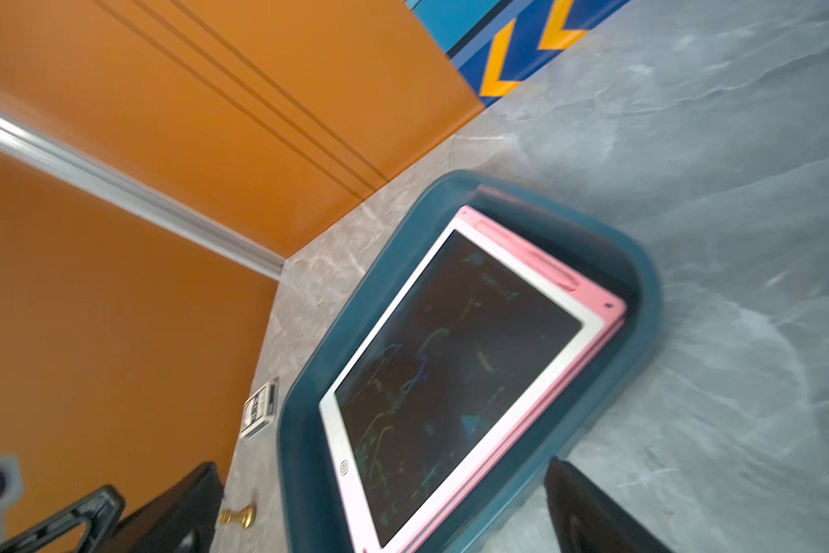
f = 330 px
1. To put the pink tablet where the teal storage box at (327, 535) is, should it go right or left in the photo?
Left
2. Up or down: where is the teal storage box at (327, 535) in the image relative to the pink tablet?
Down
